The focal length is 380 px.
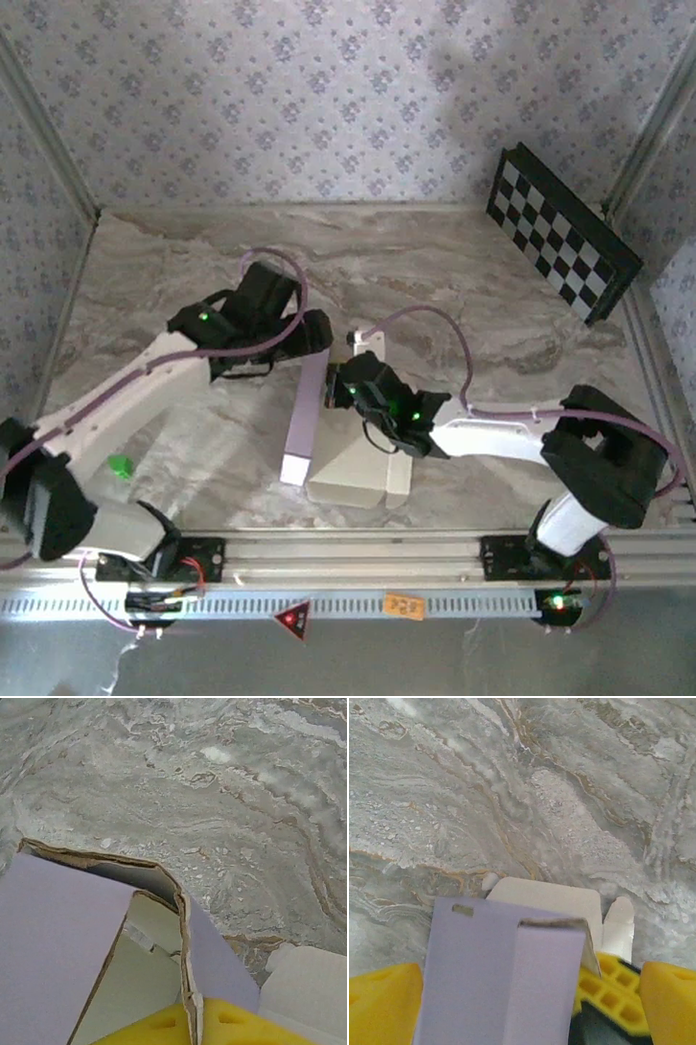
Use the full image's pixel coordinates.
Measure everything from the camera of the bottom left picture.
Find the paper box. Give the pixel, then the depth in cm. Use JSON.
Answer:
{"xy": [39, 949], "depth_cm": 8.0}

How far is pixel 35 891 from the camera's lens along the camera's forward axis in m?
0.087

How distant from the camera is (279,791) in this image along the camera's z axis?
0.253m

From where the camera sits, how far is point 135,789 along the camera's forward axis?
0.329 metres

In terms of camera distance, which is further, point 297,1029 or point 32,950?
point 297,1029

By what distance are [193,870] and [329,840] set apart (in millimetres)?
89

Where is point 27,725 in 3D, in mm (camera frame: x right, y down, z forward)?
(-194, -195, 512)

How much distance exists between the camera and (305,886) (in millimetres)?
210

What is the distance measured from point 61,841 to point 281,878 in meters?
0.210

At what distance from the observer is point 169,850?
0.275m

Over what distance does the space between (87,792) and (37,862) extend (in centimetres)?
28.6

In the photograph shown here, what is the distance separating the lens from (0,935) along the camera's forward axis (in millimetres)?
85

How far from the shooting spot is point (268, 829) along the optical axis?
0.241 metres

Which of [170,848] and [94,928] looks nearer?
[94,928]

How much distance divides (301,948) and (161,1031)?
13.5 cm

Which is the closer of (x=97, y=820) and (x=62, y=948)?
(x=62, y=948)

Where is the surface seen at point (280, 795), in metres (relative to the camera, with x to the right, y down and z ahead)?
(0.072, -0.051, 0.251)

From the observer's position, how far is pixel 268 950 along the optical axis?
202 millimetres
